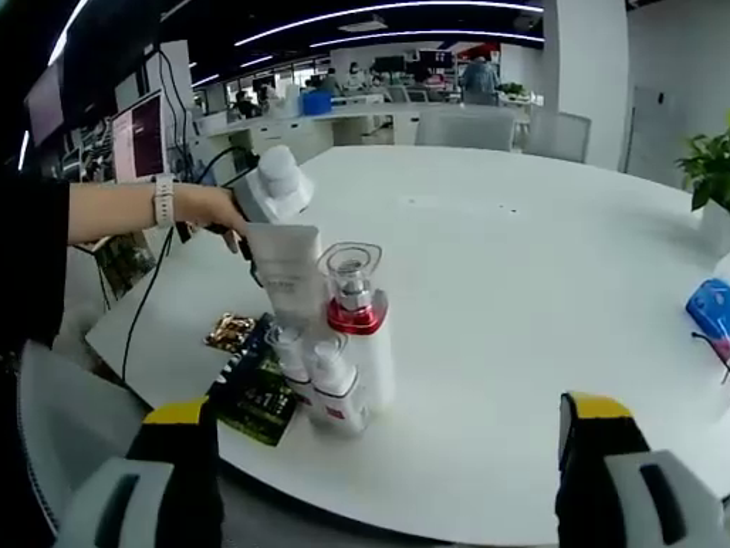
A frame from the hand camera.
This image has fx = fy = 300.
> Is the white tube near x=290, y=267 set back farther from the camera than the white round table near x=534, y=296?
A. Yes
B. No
B. No
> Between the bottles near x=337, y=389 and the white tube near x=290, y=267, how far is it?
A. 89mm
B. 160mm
A. 89mm
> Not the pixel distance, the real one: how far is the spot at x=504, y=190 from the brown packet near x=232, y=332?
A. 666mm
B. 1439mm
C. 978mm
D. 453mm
A. 666mm
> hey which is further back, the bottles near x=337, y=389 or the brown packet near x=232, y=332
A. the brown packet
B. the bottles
A. the brown packet
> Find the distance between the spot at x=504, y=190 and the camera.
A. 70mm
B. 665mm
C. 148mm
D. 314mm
B. 665mm
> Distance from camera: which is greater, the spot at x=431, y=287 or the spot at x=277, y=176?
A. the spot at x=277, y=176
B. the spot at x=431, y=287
B. the spot at x=431, y=287
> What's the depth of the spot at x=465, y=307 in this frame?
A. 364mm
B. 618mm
A. 364mm
